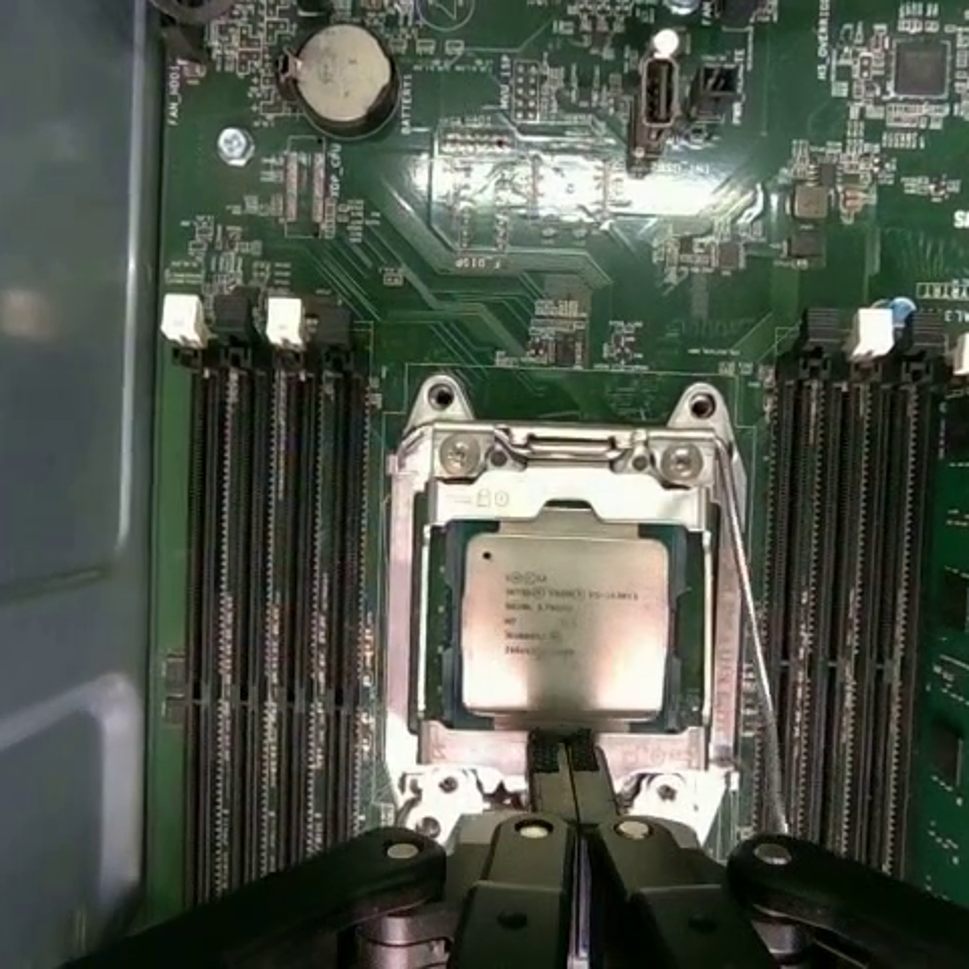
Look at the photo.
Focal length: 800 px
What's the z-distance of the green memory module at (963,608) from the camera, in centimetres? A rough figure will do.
15 centimetres
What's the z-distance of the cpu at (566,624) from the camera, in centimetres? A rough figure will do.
17 centimetres
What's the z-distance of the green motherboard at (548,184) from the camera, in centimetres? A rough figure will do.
17 centimetres
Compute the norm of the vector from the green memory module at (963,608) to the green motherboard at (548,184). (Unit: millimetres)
121 millimetres
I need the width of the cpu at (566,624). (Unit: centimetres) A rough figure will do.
4 centimetres
